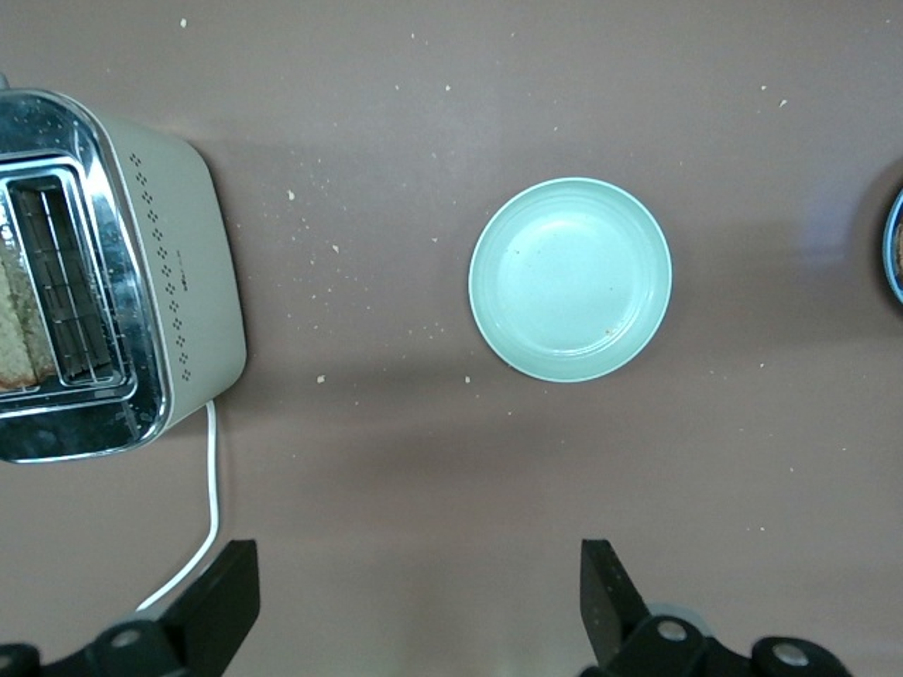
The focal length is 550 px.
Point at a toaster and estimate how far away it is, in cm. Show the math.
Position in the image: (123, 334)
Edge pixels: (122, 120), (122, 450)
Size in the image = 450 − 120 = 330 px
Actual size ≈ 23.3 cm
Depth = focal length × actual size ÷ size in the image = 550 × 23.3 ÷ 330 = 38.8 cm
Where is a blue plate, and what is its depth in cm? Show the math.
Position in the image: (572, 260)
Edge pixels: (497, 353), (643, 207)
Size in the image = √((643 − 497)² + (353 − 207)²) = 206 px
Actual size ≈ 19.8 cm
Depth = focal length × actual size ÷ size in the image = 550 × 19.8 ÷ 206 = 52.9 cm
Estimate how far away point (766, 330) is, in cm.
56.6
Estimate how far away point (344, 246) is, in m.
0.538
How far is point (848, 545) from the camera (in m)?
0.618
